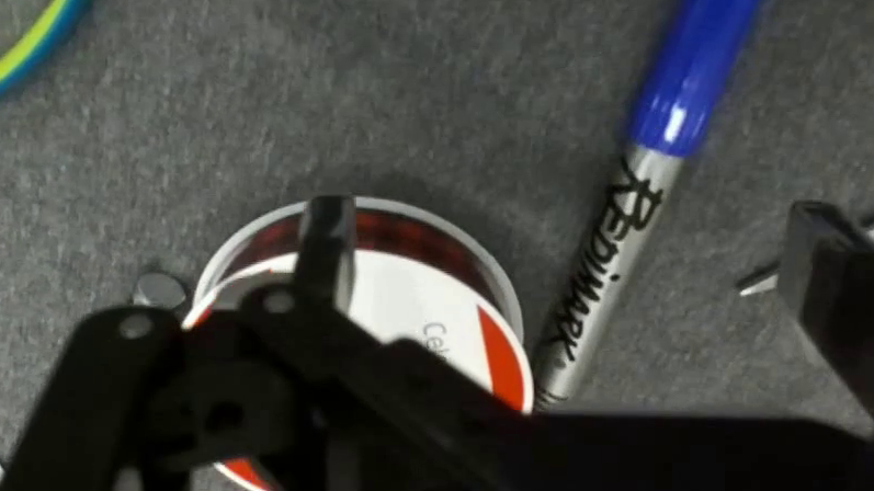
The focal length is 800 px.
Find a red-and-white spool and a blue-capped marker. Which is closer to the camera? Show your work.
Red-and-white spool: pixel (433, 295), depth ~ 20.4 cm
Blue-capped marker: pixel (702, 46), depth ~ 18.3 cm
Comparison: 18.3 < 20.4
Closer to the camera: blue-capped marker
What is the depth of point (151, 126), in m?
0.212
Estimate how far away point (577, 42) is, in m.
0.197
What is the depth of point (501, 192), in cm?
21.7
